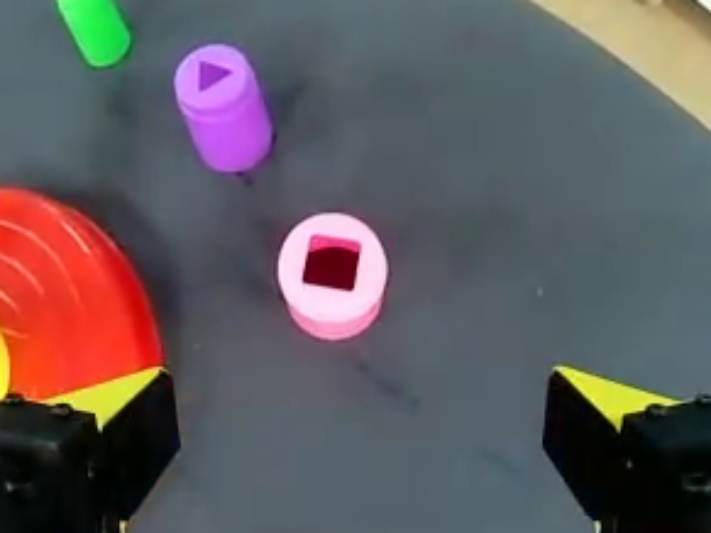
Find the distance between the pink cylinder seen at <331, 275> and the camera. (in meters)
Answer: Estimated at 0.169 m.
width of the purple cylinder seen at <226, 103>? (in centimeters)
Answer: Looks like 3.3 cm.
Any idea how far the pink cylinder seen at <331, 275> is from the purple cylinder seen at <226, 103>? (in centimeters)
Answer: I'd say 7.5 cm.
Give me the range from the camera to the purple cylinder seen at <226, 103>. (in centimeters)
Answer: 18.5 cm or so.
